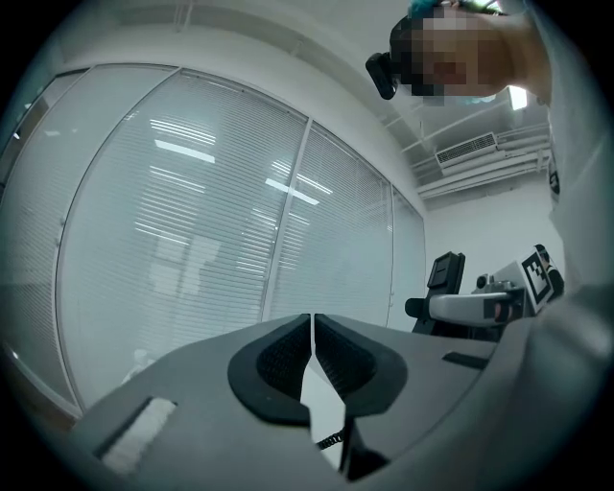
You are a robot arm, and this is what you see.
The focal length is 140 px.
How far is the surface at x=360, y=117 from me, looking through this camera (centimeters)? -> Approximately 131.0 cm
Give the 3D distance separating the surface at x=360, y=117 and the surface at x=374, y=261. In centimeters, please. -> Approximately 164.2 cm
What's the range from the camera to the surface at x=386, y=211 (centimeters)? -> Approximately 126.6 cm
